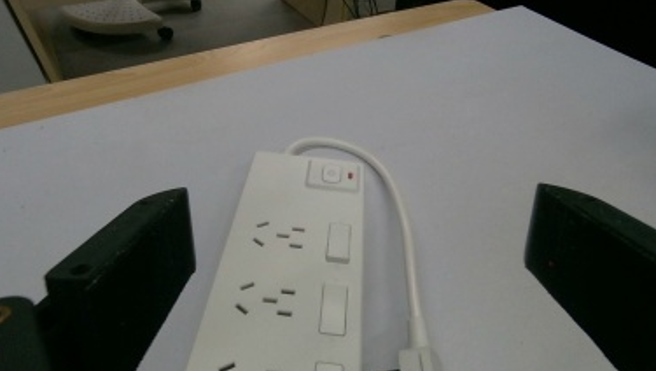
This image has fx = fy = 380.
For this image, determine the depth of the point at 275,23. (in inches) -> 72.2 inches.
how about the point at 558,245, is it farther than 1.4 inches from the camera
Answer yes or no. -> Yes.
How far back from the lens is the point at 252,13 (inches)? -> 74.7 inches.
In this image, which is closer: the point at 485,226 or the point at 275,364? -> The point at 275,364.
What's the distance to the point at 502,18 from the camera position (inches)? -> 22.6 inches.
